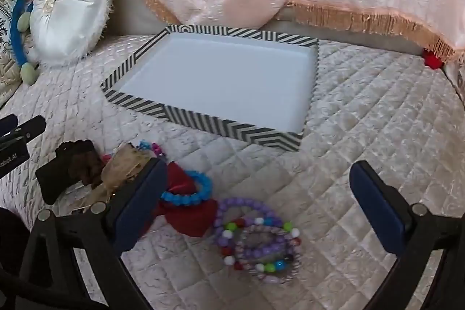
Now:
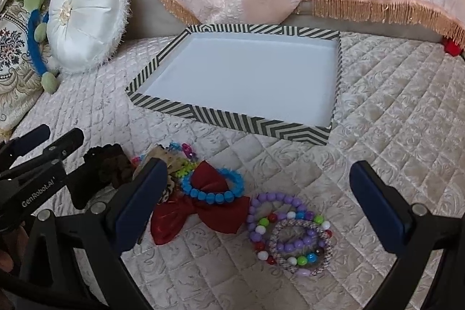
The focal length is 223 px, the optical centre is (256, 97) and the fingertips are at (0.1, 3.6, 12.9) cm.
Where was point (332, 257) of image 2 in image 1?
[301, 265]
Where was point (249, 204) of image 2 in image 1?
[216, 207]
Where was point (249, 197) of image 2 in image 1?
[217, 201]
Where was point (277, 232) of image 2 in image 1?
[244, 237]
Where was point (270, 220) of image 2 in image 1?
[238, 225]
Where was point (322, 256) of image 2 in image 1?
[291, 264]
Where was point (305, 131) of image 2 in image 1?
[277, 136]
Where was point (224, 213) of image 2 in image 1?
[191, 215]
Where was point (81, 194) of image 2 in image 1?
[52, 189]
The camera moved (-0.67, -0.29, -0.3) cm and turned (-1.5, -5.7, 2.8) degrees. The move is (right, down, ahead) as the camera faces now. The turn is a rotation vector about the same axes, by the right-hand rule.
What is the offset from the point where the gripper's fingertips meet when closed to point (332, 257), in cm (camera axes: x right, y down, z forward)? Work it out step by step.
Match in image 1: (301, 265)
Lens distortion: too large to triangulate
Depth ~ 16.0 cm
Right of the camera ~ 7.1 cm
Down from the camera ~ 15.0 cm
From the fingertips = (right, down, depth) - fingertips = (7.1, 15.0, 16.0) - (0.1, 3.6, 12.9) = (7.0, 11.4, 3.1) cm
Between the fingers? no
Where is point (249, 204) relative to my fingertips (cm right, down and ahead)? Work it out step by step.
Match in image 1: (216, 207)
Lens distortion: too large to triangulate
Depth ~ 20.3 cm
Right of the camera ~ -0.8 cm
Down from the camera ~ 10.6 cm
From the fingertips = (right, down, depth) - fingertips = (-0.8, 10.6, 20.3) - (0.1, 3.6, 12.9) = (-0.9, 7.0, 7.4) cm
Between the fingers? no
